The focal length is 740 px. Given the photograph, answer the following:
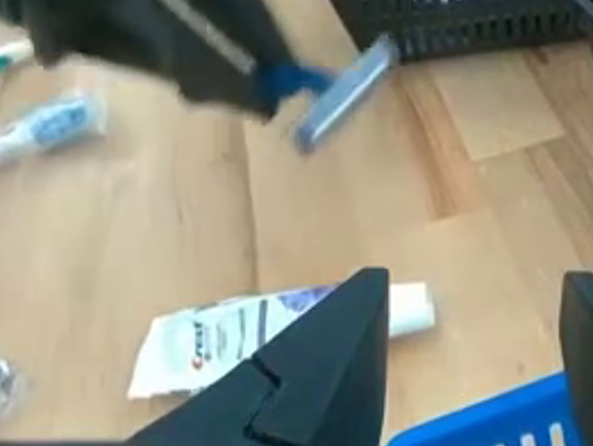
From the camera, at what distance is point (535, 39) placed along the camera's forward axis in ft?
1.099

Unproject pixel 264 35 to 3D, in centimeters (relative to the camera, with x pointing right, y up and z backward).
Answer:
(-0.9, 5.9, -23.4)

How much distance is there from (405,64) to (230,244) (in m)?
0.127

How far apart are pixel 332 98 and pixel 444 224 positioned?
78mm

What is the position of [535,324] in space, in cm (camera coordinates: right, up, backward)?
(7.9, -3.4, -23.7)

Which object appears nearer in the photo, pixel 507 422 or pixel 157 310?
pixel 507 422

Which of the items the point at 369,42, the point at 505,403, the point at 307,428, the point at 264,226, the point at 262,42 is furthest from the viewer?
the point at 369,42

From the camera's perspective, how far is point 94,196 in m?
0.349

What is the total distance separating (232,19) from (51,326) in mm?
141

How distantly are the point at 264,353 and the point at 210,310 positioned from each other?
0.188 meters

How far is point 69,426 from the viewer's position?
0.871ft

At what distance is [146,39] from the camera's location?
9.12 inches

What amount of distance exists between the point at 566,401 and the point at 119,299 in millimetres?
189

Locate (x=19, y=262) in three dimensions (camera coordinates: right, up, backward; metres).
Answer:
(-0.114, -0.016, -0.333)

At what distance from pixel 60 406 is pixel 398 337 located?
0.389ft

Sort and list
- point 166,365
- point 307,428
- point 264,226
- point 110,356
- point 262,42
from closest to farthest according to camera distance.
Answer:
1. point 307,428
2. point 262,42
3. point 166,365
4. point 110,356
5. point 264,226

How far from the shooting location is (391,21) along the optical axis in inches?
13.12

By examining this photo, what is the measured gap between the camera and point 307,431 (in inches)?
2.47

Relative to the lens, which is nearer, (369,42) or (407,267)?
(407,267)

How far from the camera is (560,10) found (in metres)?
0.318

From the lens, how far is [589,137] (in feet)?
0.939

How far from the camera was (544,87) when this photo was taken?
1.034ft

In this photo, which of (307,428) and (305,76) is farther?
(305,76)
